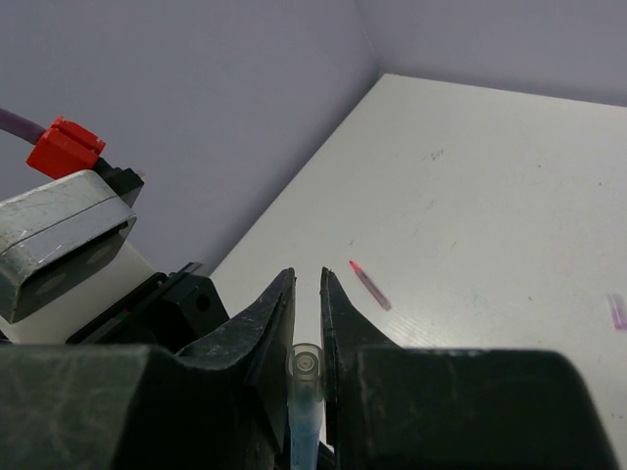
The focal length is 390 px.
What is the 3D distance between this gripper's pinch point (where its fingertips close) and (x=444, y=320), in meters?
0.413

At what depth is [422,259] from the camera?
57.5 centimetres

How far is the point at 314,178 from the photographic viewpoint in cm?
77.5

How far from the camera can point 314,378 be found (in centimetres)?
11.9

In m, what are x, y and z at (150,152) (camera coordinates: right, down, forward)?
(-0.273, -0.129, 0.611)

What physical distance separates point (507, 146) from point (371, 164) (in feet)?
0.767

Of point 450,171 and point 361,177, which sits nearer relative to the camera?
point 450,171

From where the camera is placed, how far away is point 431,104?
0.748m

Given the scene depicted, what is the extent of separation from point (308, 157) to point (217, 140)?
8.73 inches

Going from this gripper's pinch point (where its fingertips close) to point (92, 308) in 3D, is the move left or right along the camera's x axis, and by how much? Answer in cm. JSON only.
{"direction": "left", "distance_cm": 8.6}

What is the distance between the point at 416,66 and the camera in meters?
0.809

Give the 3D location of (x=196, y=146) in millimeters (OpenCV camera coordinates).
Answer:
(-215, -149, 661)

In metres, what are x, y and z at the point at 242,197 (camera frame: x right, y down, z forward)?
(-0.156, -0.071, 0.766)

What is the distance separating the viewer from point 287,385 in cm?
12.2

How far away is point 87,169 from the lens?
0.130m

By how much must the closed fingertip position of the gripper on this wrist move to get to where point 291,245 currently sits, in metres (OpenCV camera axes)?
(-0.049, 0.004, 0.556)

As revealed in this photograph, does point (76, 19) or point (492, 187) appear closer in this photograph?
point (76, 19)

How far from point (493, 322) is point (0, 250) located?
1.642 feet

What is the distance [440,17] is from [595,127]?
12.56 inches

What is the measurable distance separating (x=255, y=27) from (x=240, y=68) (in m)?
0.071

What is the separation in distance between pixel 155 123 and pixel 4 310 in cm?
54.3

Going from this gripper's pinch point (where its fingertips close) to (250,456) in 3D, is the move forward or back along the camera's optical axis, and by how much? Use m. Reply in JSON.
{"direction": "back", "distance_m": 0.076}

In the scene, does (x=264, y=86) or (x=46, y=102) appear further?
(x=264, y=86)

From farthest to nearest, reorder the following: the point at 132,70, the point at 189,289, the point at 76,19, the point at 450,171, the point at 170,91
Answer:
the point at 450,171, the point at 170,91, the point at 132,70, the point at 76,19, the point at 189,289

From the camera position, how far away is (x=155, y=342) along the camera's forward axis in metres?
0.157

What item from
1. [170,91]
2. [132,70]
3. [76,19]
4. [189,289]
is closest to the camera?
[189,289]

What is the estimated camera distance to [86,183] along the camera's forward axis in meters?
0.126
